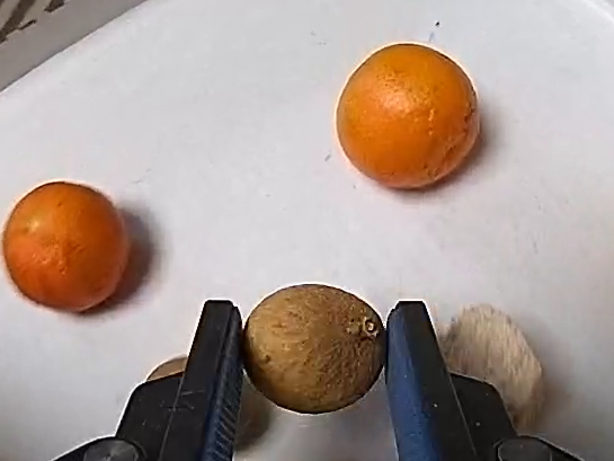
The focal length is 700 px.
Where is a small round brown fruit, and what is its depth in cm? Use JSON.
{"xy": [316, 348], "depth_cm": 11.1}
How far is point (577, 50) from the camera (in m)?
0.19
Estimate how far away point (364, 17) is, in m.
0.21
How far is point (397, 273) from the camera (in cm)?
16.0
